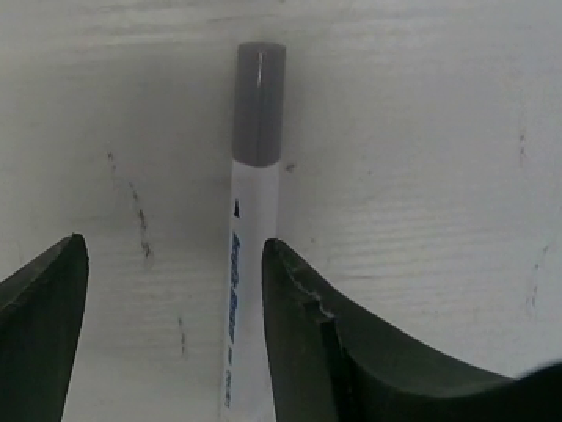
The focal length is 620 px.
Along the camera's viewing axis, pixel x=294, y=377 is 10.4 centimeters out.
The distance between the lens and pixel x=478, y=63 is 16.7 centimeters.
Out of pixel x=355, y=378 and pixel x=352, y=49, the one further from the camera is pixel x=352, y=49.
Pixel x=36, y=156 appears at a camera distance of 16.6 centimeters.
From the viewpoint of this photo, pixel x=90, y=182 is 17.0 centimeters away.
